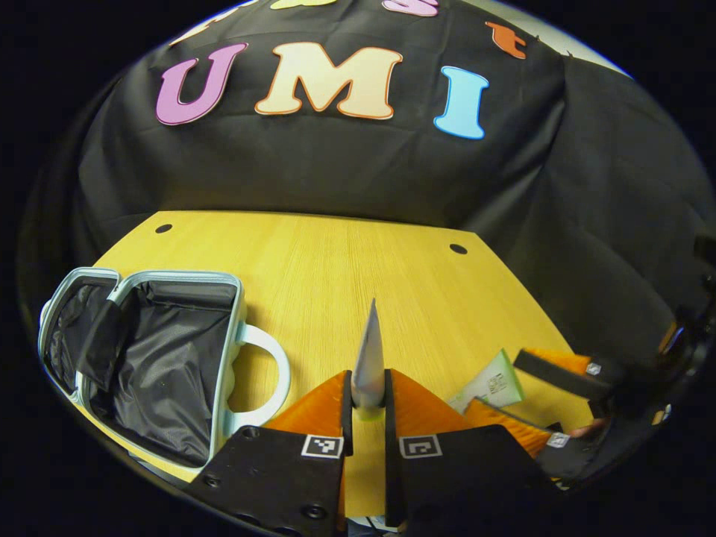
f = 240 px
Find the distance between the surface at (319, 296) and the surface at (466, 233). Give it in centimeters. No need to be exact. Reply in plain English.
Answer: The distance from the surface at (319, 296) to the surface at (466, 233) is 56 cm.
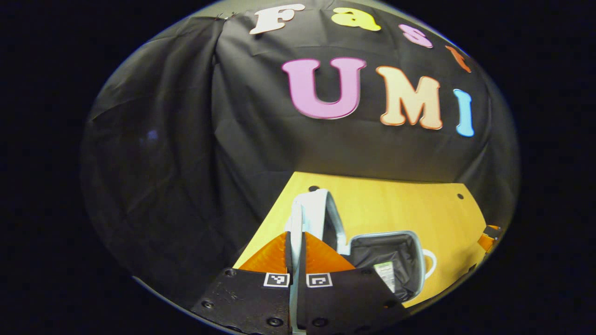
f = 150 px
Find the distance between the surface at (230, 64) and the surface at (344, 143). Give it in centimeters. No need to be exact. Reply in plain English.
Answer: The distance from the surface at (230, 64) to the surface at (344, 143) is 71 cm.
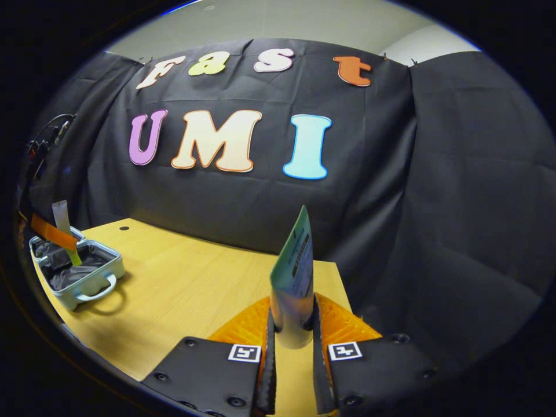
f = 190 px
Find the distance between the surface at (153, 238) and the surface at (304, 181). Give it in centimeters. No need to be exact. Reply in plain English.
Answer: The distance from the surface at (153, 238) to the surface at (304, 181) is 67 cm.
